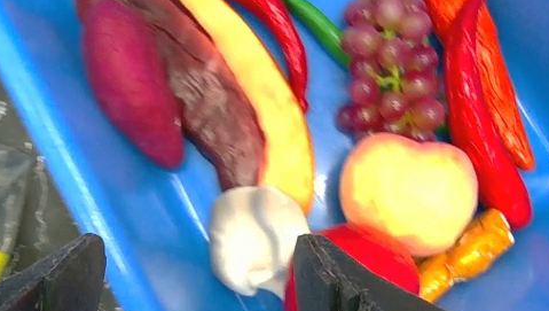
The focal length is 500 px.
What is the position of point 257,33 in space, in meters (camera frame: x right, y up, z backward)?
(-0.013, 0.085, -0.357)

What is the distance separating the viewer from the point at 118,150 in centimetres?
29.5

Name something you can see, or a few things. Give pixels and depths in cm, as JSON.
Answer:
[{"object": "food", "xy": [410, 188], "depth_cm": 28.3}]

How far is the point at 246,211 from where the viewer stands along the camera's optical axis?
1.031 ft

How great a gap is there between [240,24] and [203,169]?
101 millimetres

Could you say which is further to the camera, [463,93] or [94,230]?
[463,93]

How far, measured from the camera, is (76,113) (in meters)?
0.257

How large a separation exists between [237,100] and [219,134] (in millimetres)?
26

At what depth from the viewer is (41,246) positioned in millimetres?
348

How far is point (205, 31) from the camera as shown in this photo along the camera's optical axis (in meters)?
0.340

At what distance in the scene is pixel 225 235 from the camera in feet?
1.051

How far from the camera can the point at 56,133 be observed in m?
0.233

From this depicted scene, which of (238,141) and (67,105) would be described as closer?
(67,105)

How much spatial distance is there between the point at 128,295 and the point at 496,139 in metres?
0.237

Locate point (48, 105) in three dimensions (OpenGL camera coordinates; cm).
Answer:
(-11.1, 2.5, -23.6)

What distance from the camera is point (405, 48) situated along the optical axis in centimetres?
31.6

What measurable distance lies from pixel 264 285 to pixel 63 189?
141 mm
